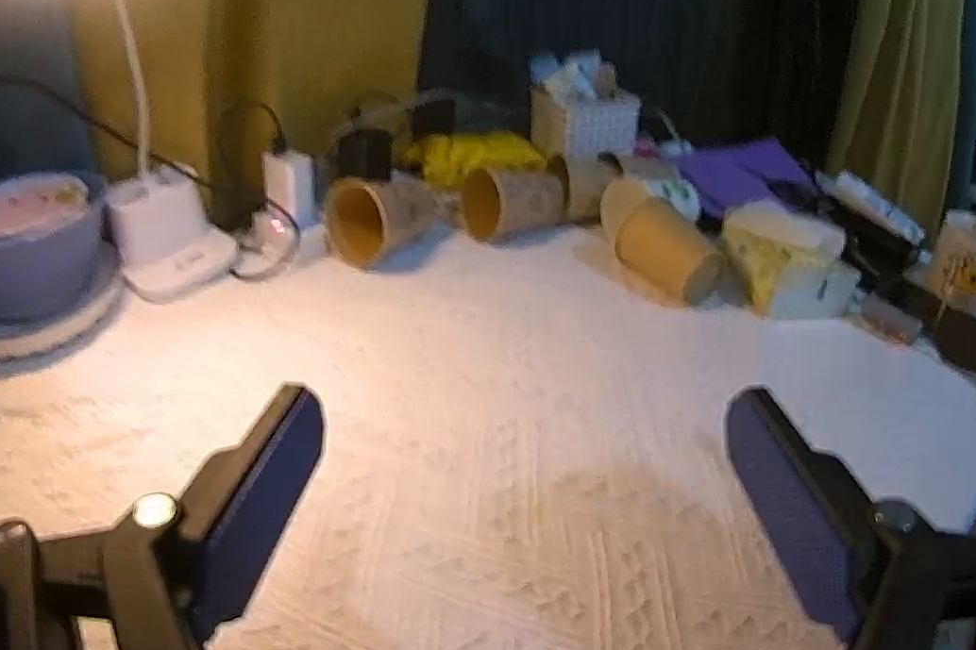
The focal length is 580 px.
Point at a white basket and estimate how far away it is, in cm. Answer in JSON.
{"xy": [580, 128], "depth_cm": 60.7}
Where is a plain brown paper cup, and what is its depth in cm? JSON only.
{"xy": [658, 243], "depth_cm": 46.3}
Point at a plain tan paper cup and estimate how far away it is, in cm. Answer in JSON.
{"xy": [370, 218], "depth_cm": 49.6}
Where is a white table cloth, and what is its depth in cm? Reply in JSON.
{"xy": [527, 623], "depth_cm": 21.2}
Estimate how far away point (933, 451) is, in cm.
30.4
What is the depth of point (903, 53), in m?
0.94
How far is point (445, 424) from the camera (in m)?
0.33
